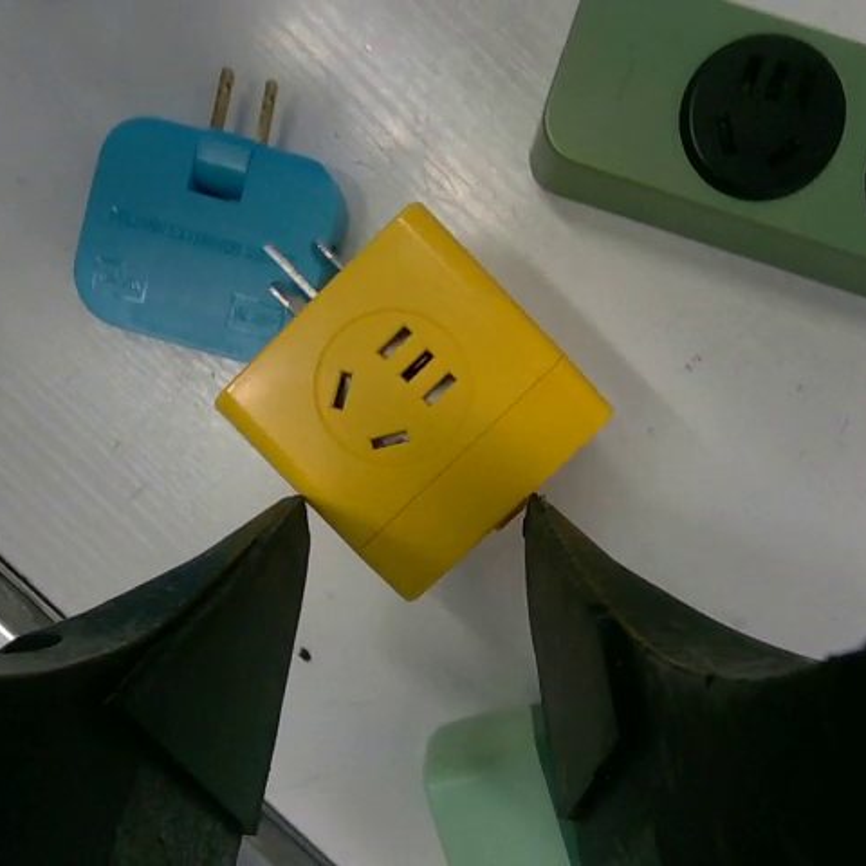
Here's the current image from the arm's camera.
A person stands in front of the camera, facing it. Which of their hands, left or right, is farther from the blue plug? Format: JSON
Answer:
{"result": "left"}
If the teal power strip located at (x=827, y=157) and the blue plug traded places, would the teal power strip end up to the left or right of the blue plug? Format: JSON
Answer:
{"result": "left"}
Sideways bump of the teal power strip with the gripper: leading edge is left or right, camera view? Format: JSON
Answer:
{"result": "right"}
